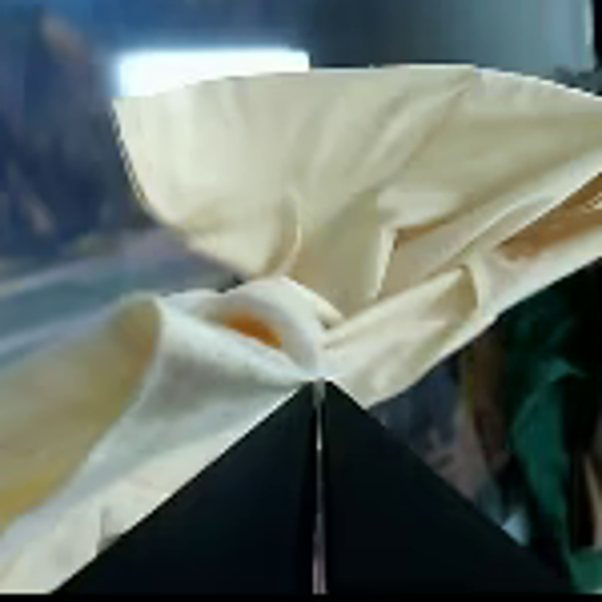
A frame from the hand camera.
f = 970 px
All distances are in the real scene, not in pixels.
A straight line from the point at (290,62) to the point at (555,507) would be 55.9 centimeters long.
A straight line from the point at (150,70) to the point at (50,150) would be 8.8 centimeters long.
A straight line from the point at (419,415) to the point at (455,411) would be 6.2 centimeters long.
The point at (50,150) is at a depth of 46.9 centimeters.
